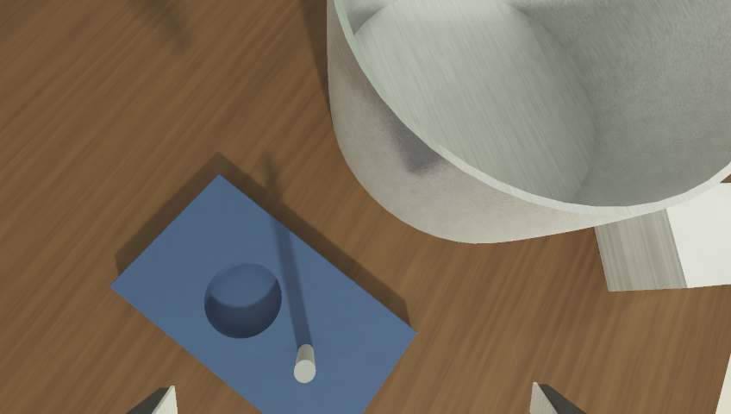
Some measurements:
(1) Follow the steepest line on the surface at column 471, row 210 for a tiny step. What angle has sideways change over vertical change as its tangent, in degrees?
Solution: about 2°
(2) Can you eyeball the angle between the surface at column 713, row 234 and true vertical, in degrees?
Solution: about 90°
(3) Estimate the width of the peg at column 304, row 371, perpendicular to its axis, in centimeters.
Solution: about 0.8 cm
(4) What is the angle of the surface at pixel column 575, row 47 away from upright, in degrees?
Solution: about 6°
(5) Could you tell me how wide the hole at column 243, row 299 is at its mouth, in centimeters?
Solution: about 4.1 cm
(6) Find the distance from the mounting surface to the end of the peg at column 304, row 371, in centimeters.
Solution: about 6.3 cm
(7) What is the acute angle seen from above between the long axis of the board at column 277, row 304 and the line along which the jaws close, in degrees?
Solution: about 38°
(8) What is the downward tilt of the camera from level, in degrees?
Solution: about 74°
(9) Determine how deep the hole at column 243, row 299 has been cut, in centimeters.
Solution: about 1.2 cm
